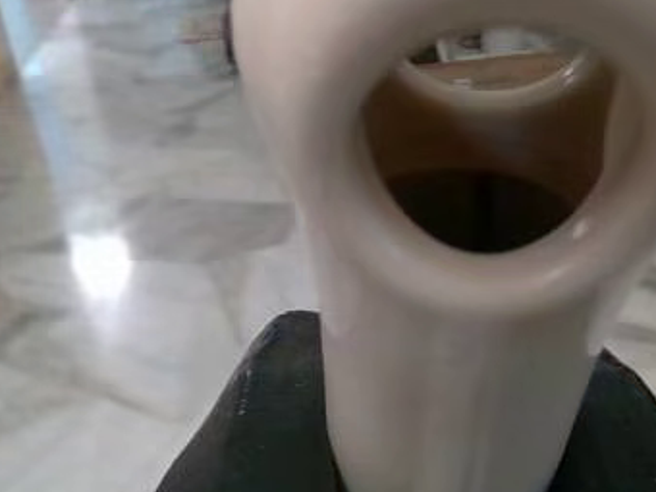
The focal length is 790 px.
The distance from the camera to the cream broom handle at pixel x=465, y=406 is 5.8 cm.
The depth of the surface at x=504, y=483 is 6.4 cm.
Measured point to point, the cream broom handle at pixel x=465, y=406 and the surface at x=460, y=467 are 0.7 cm apart.
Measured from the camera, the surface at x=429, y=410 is 5.9 cm away.
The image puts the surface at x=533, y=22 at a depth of 5.5 cm.
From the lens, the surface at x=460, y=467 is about 6.3 cm away.
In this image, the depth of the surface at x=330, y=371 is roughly 6.4 cm.
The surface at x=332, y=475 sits 6.6 cm from the camera.
